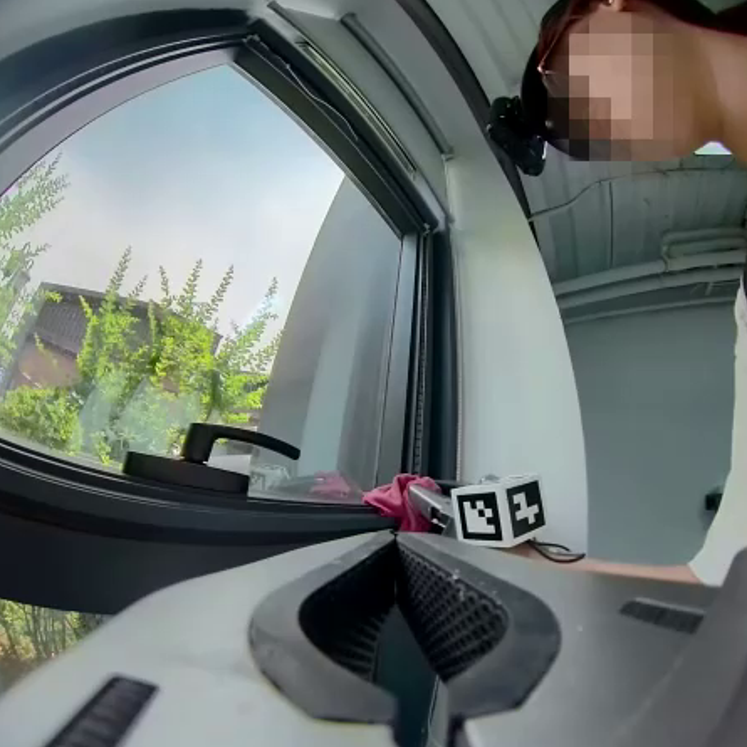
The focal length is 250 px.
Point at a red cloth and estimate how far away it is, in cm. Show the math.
Position in the image: (388, 499)
Opposite edges: (397, 518), (404, 473)
Apparent span = √((404 - 397)² + (518 - 473)²) = 46 px
Real span ≈ 7.0 cm
Distance from the camera = focal length · real span / apparent span = 250 · 7.0 / 46 = 38.0 cm
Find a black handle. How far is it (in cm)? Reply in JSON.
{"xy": [198, 444], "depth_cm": 19.9}
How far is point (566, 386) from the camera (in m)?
0.390
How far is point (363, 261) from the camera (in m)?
0.575
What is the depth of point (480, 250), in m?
0.593
